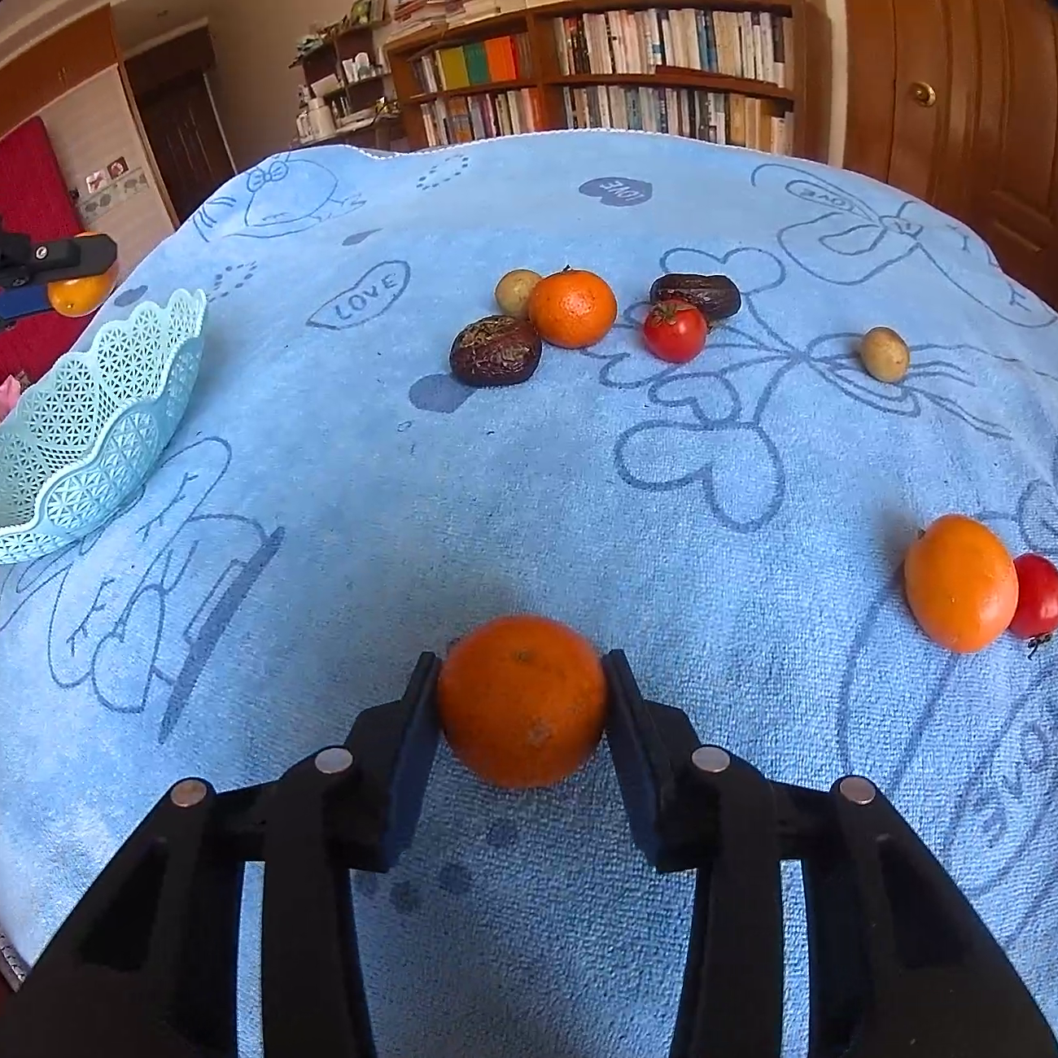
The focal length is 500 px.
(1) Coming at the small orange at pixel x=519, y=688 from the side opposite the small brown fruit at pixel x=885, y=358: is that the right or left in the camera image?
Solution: Left.
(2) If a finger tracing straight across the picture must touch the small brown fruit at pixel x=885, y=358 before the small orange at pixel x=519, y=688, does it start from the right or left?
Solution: Right.
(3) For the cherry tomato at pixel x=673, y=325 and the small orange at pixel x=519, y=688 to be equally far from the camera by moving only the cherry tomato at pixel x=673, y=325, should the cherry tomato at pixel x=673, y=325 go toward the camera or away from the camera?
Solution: Toward the camera.
